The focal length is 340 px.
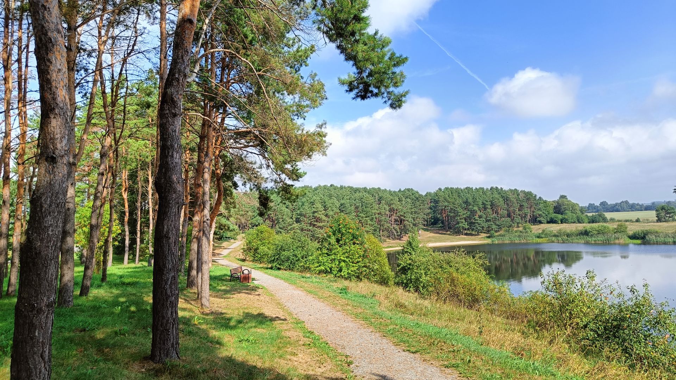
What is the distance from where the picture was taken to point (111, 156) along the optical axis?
1357cm

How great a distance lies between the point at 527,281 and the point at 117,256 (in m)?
39.0

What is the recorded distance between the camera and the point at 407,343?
23.3 feet

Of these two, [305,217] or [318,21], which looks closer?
[318,21]

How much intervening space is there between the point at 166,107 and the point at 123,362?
374 centimetres

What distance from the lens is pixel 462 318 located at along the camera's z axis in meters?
10.3

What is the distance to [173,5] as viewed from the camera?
729cm

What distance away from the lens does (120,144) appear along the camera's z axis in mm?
11031

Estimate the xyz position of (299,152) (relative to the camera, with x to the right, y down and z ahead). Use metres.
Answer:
(-1.09, -1.04, 9.47)

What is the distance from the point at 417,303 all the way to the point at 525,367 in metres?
5.76

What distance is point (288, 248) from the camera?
1059 inches

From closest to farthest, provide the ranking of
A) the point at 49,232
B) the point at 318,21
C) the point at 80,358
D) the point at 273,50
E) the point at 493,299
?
the point at 49,232 < the point at 80,358 < the point at 318,21 < the point at 273,50 < the point at 493,299

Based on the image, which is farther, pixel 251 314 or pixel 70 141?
pixel 251 314

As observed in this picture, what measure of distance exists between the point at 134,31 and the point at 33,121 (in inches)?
436

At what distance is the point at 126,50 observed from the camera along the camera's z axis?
9.65m

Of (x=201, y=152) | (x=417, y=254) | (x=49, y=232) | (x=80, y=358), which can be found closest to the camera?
(x=49, y=232)

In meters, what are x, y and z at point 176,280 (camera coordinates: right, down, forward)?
(-2.46, 1.38, 5.16)

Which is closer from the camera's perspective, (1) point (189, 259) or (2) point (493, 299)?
(1) point (189, 259)

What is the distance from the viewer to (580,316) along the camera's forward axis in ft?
35.6

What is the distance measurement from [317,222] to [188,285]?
175 feet

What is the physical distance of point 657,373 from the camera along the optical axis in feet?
27.3

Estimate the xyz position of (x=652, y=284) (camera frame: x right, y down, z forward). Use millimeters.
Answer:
(22448, 6763, 24156)

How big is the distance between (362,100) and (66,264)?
819cm
